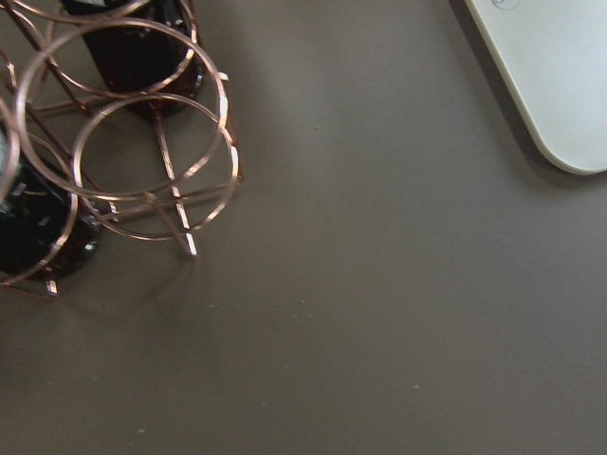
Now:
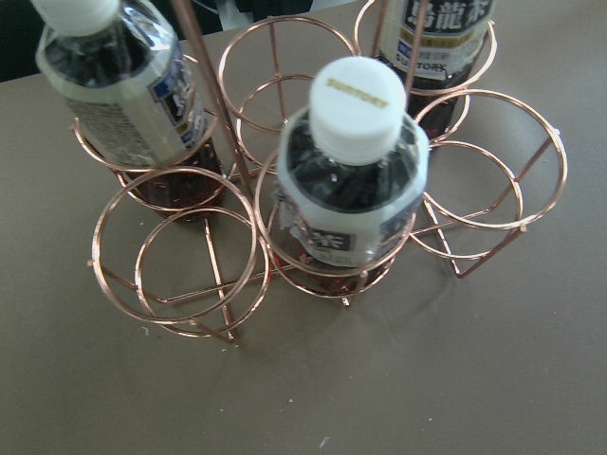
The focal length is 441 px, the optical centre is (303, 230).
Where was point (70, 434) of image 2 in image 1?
out of view
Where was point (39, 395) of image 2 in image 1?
out of view
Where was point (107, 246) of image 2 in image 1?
out of view
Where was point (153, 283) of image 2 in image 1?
out of view
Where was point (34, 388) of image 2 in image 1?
out of view
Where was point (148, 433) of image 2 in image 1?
out of view
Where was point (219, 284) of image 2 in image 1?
out of view
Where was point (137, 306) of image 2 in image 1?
out of view
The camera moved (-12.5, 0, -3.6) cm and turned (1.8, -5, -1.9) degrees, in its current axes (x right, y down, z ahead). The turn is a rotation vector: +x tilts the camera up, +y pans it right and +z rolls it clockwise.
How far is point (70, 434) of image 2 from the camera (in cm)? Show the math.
Match in image 1: out of view, so can't triangulate
Depth by eye ≈ 30.8 cm
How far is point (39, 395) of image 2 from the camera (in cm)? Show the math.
Match in image 1: out of view, so can't triangulate
Depth by eye ≈ 31.7 cm
